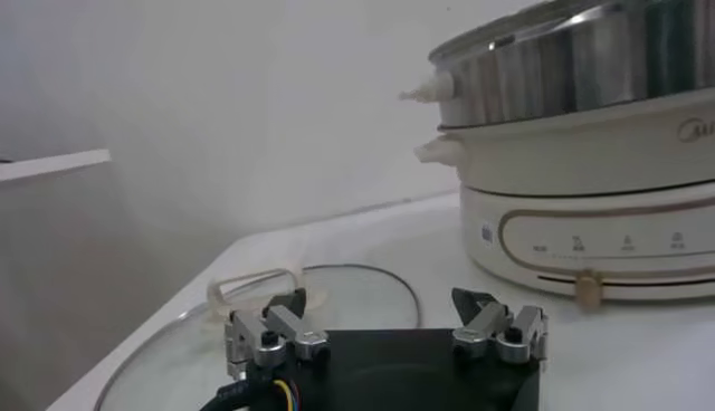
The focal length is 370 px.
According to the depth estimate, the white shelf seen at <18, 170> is 41 cm from the camera.
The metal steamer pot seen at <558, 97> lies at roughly 24 cm from the camera.
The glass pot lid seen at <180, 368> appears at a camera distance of 33 cm.
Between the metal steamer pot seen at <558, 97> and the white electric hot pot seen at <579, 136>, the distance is 3 cm.
